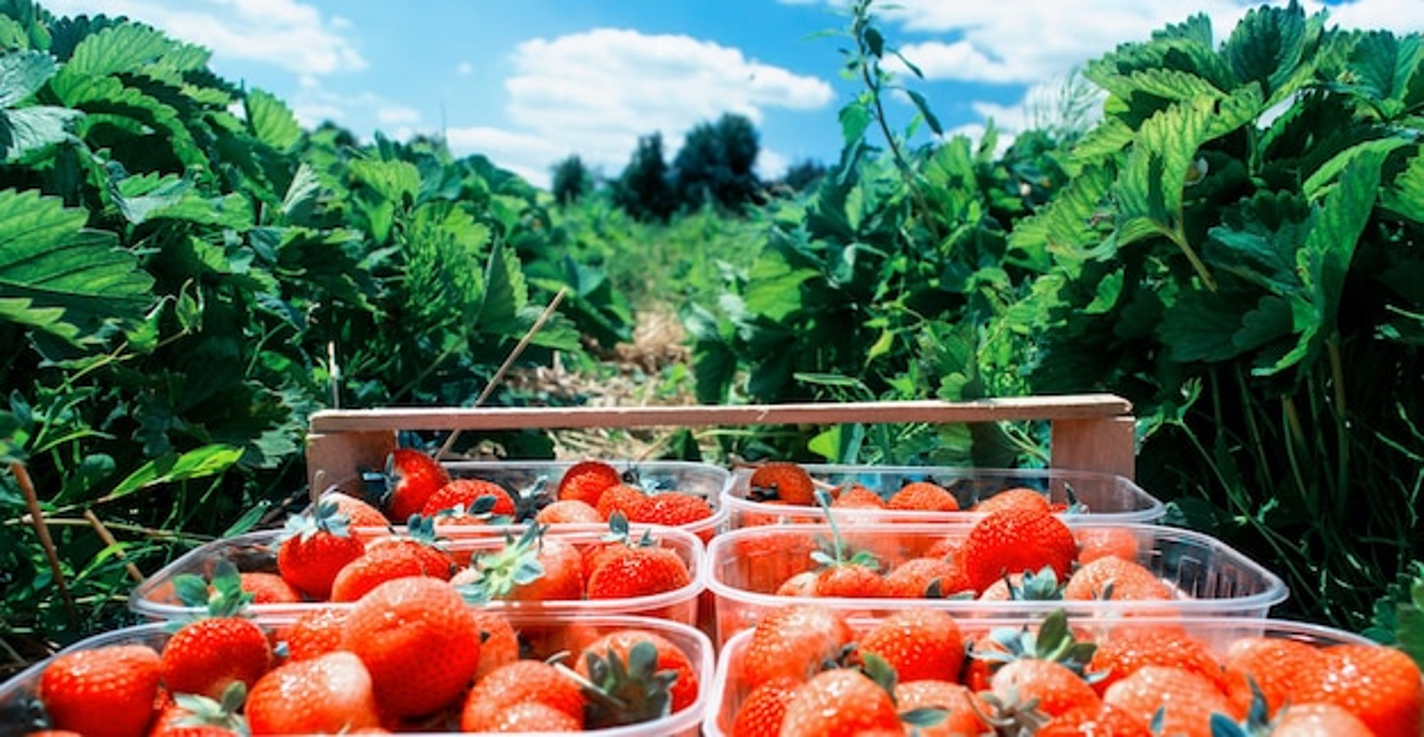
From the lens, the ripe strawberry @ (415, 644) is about 18.5 inches away.
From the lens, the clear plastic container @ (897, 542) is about 23.8 inches away.
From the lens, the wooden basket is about 26.5 inches away.
